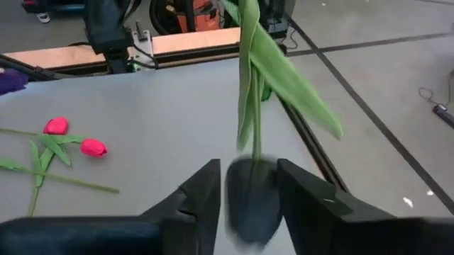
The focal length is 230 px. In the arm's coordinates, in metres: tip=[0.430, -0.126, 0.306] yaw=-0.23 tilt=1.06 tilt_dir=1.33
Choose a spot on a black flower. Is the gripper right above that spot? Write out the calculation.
Black flower: pixel (250, 198)
Going straight down, the gripper lands at: (245, 192)
Error right in the picture ~ 0.002 m
Error up in the picture ~ -0.003 m
Picture right, in the arm's axes = (cos(yaw), sin(yaw)) = (cos(-0.23), sin(-0.23)) = (0.974, -0.228)
Picture up, in the arm's axes = (-sin(yaw), cos(yaw)) = (0.228, 0.974)
Move = error right * picture right + error up * picture up = 0.002 * (0.974, -0.228) + (-0.003) * (0.228, 0.974) = (0.001, -0.003) m
Goal = tip + move = (0.430, -0.126) + (0.001, -0.003) = (0.431, -0.129) m
Distance to move = sqrt(0.001**2 + (-0.003)**2) = 0.003 m
Lined up (within 0.02 m)? 0.003 < 0.02, so yes
